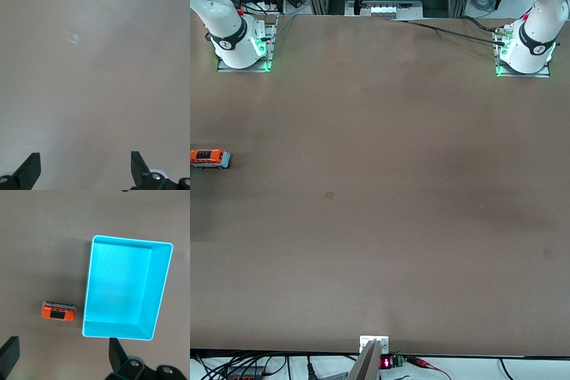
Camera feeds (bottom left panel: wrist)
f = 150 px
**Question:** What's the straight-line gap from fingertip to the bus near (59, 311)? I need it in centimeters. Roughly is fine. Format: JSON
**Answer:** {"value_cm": 37}

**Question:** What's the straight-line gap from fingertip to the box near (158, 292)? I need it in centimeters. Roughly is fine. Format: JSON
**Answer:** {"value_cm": 42}

